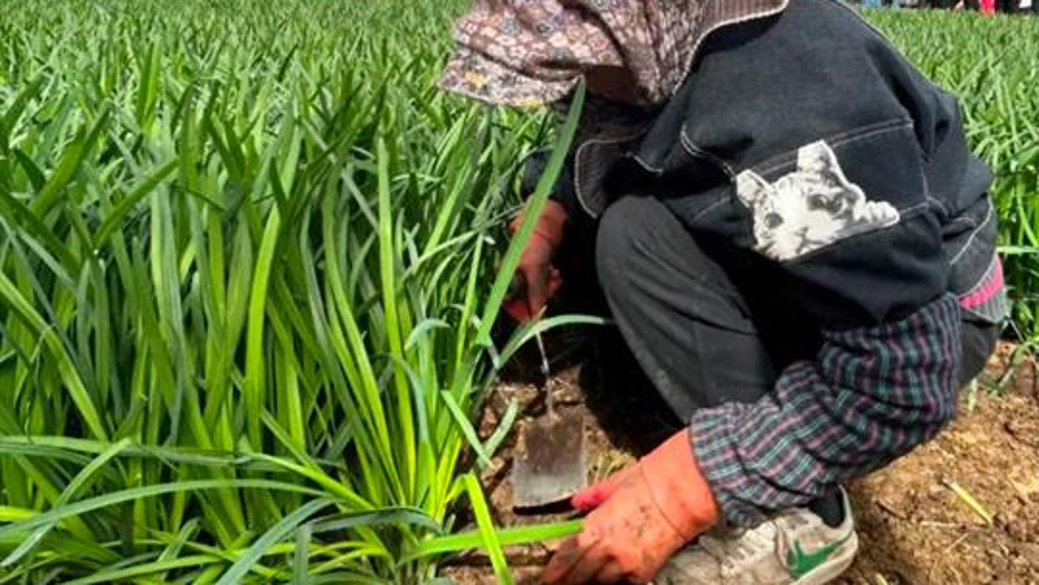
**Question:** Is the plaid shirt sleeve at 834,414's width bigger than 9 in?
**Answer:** Nope

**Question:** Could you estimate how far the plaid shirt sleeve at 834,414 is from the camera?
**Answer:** Around 59.5 in.

